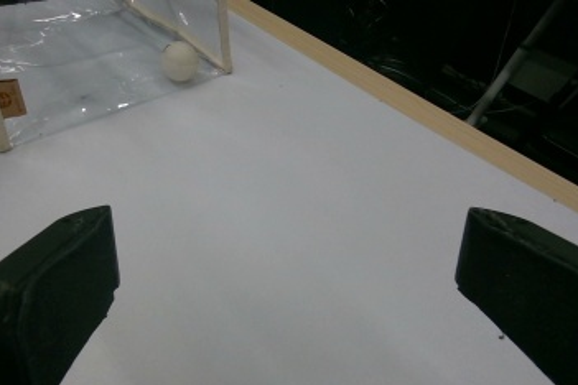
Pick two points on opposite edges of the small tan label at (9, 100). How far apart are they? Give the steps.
Real size ~ 2.8 cm
Edges: (4, 79), (14, 116)
Apparent size = sqrt((14 - 4)**2 + (116 - 79)**2) = 38 px
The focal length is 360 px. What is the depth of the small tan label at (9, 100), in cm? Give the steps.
Depth = focal length * real size / apparent size = 360 * 2.8 / 38 = 26.5 cm
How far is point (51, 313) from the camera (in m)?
0.061
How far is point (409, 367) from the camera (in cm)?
21.7
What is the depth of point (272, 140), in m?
0.345
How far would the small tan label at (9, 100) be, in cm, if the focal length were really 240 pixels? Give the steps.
Depth = focal length * real size / apparent size = 240 * 2.8 / 38 = 17.7 cm
